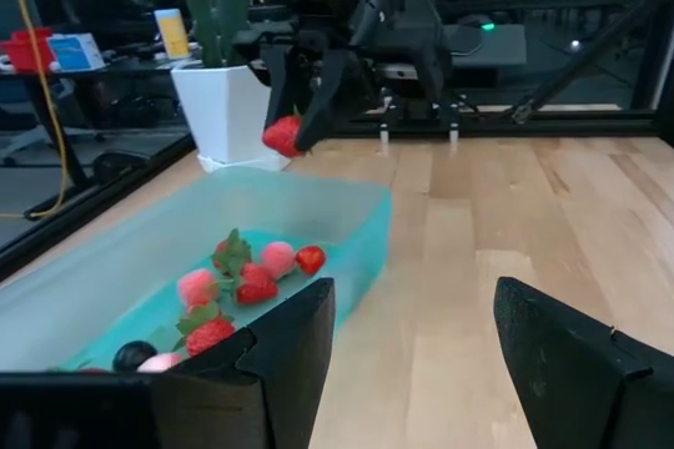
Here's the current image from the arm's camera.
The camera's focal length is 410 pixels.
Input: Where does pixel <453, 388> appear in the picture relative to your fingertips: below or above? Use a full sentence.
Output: Pixel <453, 388> appears below the fingertips in the picture.
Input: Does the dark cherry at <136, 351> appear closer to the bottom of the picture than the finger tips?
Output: Yes.
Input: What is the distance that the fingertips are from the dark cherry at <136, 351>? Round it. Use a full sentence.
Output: From the end effector fingertips to the dark cherry at <136, 351> it is 0.24 m.
